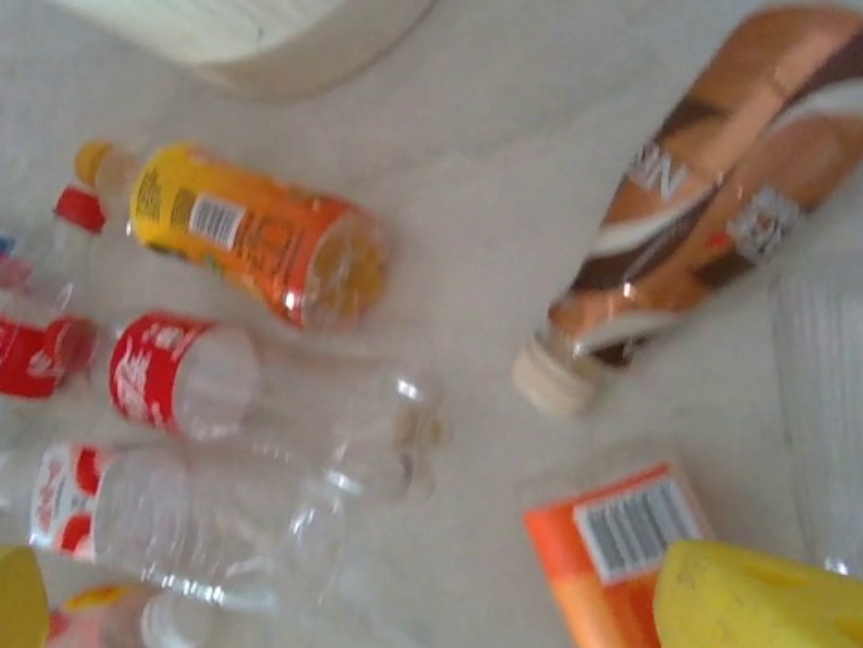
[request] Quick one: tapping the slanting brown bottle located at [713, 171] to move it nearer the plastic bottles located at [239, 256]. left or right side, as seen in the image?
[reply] right
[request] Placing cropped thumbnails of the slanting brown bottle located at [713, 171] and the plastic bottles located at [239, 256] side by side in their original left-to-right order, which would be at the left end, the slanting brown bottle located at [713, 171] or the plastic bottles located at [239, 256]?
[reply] the plastic bottles
